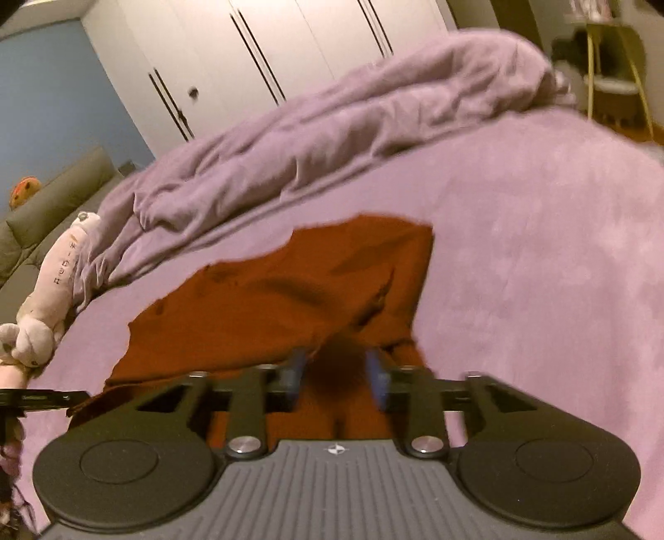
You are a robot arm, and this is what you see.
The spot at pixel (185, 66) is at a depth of 169.1 cm.
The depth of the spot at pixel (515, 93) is 43.2 cm.
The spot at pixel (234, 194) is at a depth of 57.8 cm.
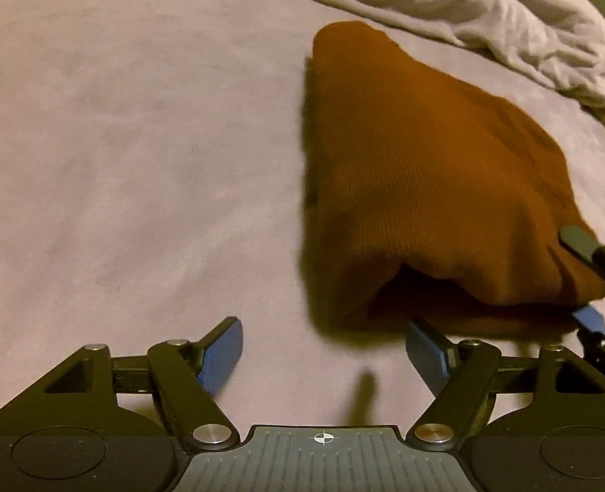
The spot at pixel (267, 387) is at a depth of 16.2 cm.
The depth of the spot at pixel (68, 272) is 16.5 cm.
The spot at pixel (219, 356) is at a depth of 11.7 cm.
